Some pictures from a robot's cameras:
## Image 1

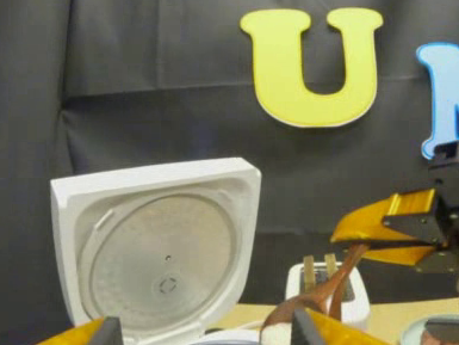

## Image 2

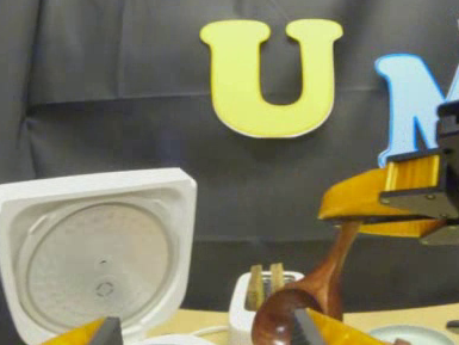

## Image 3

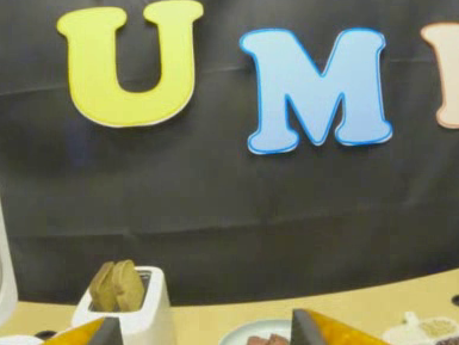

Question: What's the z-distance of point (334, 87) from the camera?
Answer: about 86.7 cm

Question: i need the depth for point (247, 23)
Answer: about 85.0 cm

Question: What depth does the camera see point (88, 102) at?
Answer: about 84.9 cm

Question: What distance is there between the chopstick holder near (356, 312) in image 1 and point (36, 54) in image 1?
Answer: about 98.0 cm

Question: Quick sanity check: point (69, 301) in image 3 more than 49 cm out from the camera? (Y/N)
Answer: Y

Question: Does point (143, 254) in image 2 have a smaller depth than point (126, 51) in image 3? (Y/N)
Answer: Y

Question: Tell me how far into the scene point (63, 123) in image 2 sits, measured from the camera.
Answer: about 96.9 cm

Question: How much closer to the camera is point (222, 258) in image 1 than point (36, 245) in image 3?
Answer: 39.1 cm

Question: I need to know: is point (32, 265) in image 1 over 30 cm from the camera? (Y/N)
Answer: Y

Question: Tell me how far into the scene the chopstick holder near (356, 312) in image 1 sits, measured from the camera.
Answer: about 53.3 cm

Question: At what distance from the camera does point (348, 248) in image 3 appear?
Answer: about 93.1 cm

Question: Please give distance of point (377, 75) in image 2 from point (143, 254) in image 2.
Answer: about 75.0 cm

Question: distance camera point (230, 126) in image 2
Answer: about 93.1 cm

